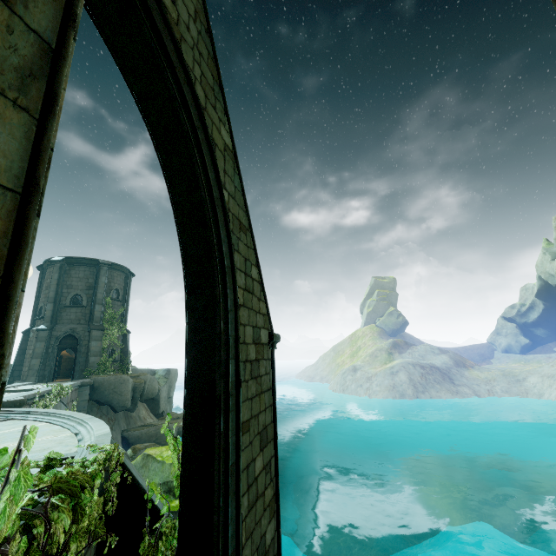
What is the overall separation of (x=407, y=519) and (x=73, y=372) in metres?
29.4

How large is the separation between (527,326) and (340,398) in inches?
1799

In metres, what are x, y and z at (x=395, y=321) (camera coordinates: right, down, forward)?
(27.84, 10.38, 65.75)

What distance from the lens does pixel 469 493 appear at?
2286 centimetres

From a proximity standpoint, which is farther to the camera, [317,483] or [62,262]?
[317,483]

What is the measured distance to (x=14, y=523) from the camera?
171 centimetres

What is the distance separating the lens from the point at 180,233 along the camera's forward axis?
4.23m

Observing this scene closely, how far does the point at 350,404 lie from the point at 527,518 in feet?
73.0

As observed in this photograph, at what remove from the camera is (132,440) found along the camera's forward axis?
19828 millimetres

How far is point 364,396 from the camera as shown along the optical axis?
39.8 metres

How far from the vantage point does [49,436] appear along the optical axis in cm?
536

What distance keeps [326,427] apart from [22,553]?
41987mm

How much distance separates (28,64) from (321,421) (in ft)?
150

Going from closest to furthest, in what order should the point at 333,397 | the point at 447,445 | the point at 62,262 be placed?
the point at 62,262 < the point at 447,445 < the point at 333,397

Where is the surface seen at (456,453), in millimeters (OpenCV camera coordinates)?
(17520, 17179, 27281)

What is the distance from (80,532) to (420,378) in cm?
4382

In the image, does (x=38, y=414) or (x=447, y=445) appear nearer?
(x=38, y=414)

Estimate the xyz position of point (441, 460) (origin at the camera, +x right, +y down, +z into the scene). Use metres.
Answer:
(15.92, 17.78, 27.03)

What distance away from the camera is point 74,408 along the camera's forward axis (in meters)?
16.6

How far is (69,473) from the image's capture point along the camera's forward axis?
2465 millimetres

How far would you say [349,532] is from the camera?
19.5 metres

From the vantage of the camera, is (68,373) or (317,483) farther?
(317,483)

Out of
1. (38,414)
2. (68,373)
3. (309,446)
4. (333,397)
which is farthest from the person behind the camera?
(333,397)
